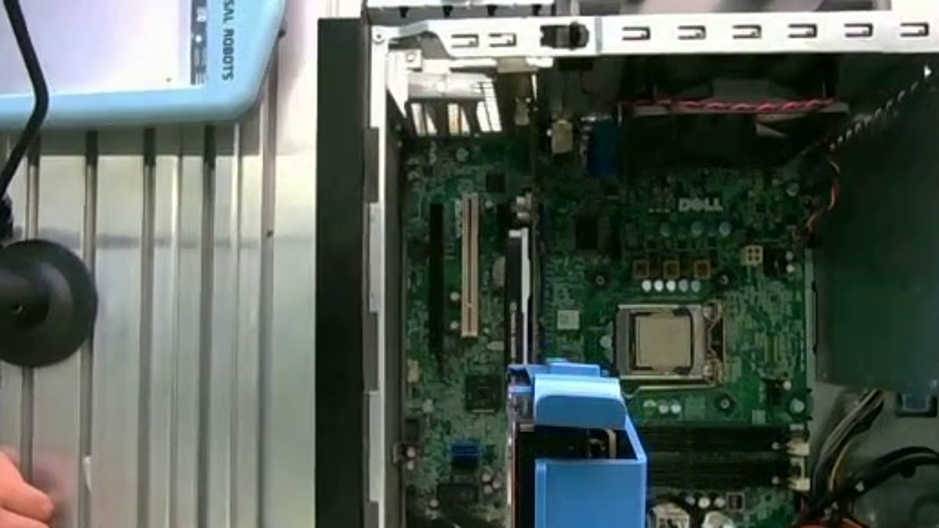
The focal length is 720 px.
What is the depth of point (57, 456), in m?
0.46
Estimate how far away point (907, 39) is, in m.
0.28
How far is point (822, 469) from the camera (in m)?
0.42
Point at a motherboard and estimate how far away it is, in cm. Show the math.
Pixel: (658, 274)
Edge pixels: (406, 332), (805, 332)
Size in pixels = 805 - 406 = 399 px
Actual size ≈ 24.2 cm
Depth = focal length × actual size / size in pixels = 720 × 24.2 / 399 = 43.7 cm
